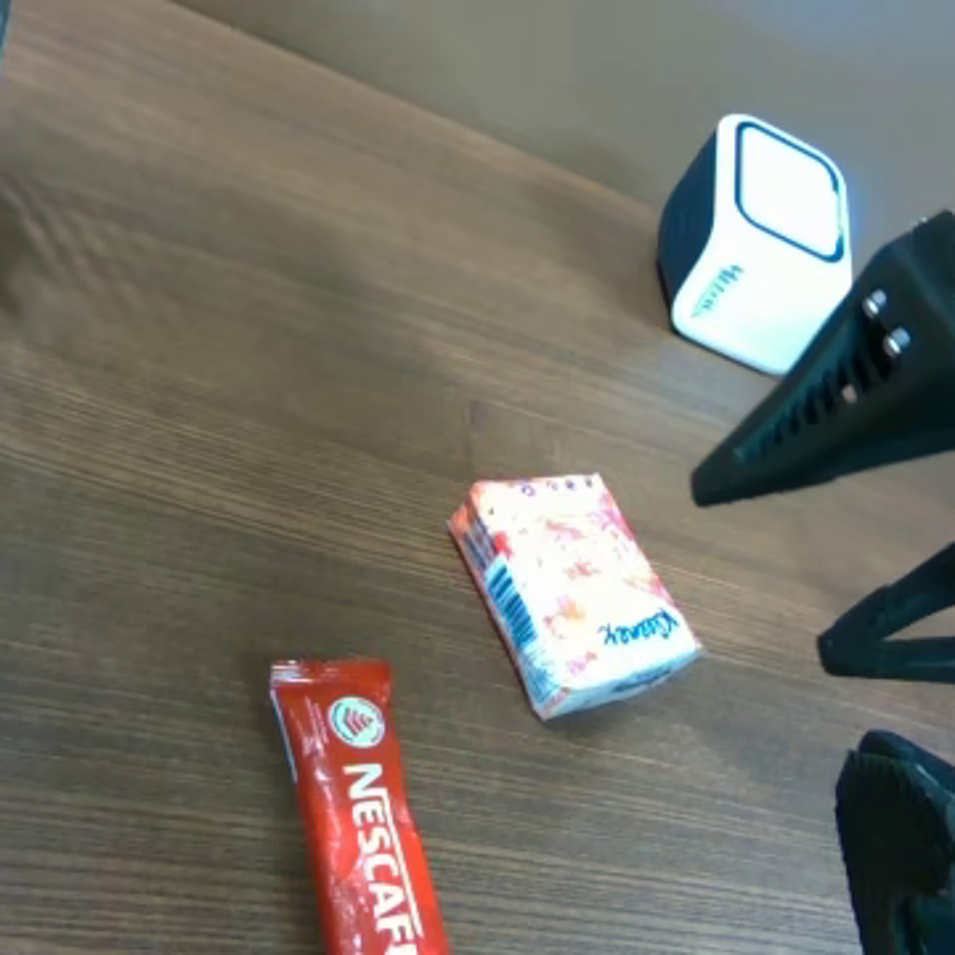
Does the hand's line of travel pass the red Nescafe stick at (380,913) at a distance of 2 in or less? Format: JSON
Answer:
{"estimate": false}
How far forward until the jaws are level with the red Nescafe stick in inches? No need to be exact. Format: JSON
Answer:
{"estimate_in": 2}
